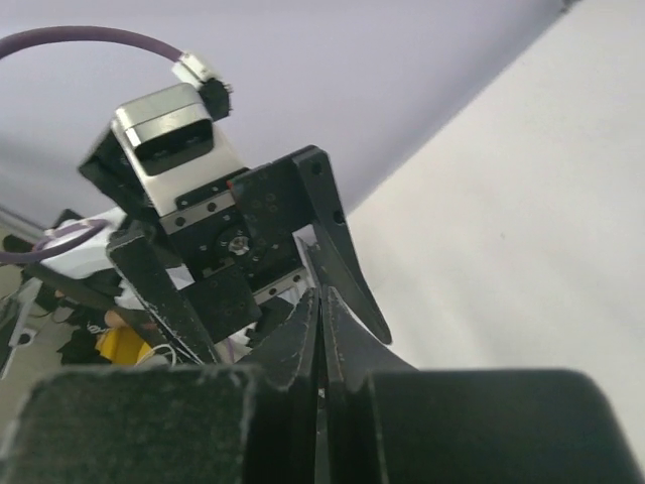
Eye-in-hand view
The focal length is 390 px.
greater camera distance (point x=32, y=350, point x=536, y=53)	point x=32, y=350
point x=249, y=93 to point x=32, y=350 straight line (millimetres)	2628
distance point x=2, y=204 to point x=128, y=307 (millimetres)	372
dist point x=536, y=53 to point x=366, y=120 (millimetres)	323
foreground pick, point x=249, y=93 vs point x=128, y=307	point x=128, y=307
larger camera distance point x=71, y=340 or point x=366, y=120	point x=71, y=340
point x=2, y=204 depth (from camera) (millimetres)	697
